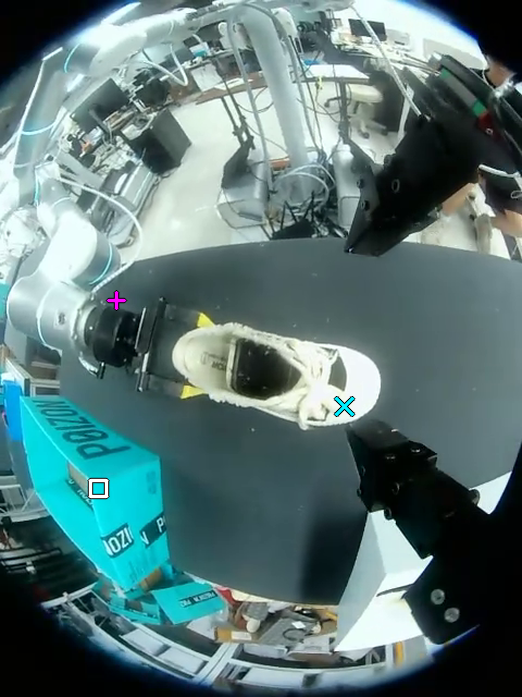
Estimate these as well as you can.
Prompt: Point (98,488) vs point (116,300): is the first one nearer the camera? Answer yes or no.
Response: yes

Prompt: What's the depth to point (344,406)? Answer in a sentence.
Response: In camera coordinates, point (344,406) has a depth of 22.8 cm.

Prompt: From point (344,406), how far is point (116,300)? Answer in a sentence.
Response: The direct distance between point (344,406) and point (116,300) works out to 48.4 cm.

